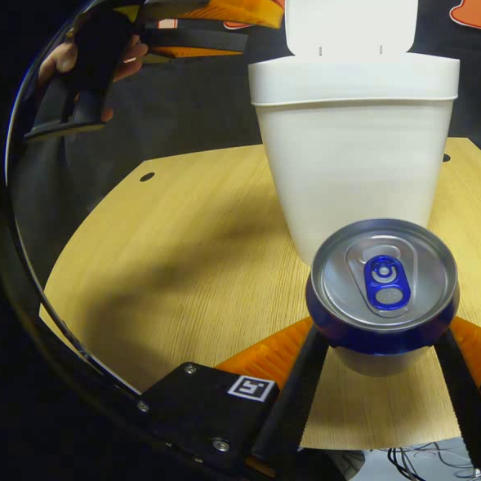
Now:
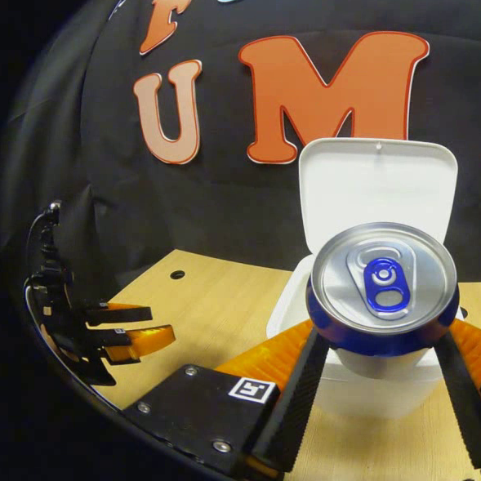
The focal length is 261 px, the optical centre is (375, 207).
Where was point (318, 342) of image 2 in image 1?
on the gripper
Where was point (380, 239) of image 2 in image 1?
moved
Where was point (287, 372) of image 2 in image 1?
on the gripper
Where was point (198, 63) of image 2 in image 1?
out of view
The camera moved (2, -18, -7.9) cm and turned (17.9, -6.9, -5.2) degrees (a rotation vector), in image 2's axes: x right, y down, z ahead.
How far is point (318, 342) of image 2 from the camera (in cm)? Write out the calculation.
Match in image 1: it moves with the camera, so can't triangulate
Depth by eye ≈ 11.1 cm
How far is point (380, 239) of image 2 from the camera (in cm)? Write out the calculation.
Match in image 1: it moved, so can't triangulate
Depth by eye ≈ 10.3 cm
